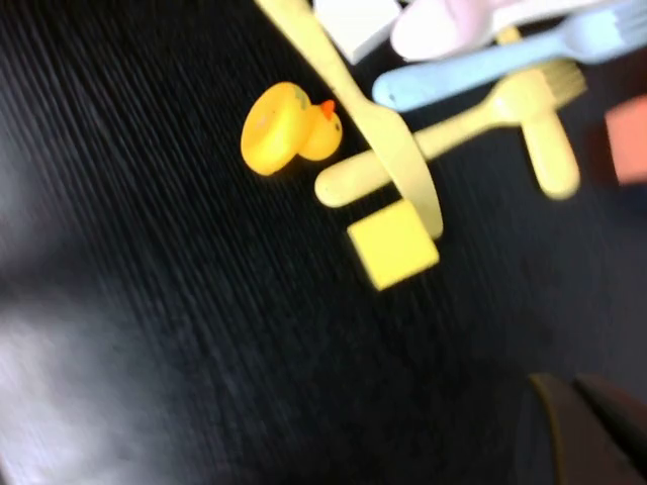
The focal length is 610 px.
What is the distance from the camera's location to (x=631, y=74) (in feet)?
1.171

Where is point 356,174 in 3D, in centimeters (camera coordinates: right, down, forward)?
(2.0, -4.6, 34.5)

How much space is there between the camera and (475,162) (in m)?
0.354

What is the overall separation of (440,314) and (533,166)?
10.1cm

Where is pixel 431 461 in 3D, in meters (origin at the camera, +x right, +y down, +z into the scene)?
(0.064, 0.121, 0.361)

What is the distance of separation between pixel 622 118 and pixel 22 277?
346mm

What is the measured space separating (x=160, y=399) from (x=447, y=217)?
0.192 m

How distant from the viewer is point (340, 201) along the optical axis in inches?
13.60

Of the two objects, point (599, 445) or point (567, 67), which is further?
point (567, 67)

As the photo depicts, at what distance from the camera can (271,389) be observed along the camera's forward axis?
0.348 metres

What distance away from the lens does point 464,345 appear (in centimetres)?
36.1

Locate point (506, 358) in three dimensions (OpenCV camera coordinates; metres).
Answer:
(0.110, 0.061, 0.364)

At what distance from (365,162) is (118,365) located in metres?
0.177

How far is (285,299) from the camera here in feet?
1.137

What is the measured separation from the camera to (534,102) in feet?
1.151

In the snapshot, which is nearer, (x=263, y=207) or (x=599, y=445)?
(x=599, y=445)

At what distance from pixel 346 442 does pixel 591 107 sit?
0.239 m

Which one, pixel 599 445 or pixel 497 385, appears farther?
pixel 497 385

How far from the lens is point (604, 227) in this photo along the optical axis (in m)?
0.363

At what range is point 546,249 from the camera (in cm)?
36.2

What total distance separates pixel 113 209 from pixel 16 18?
117mm
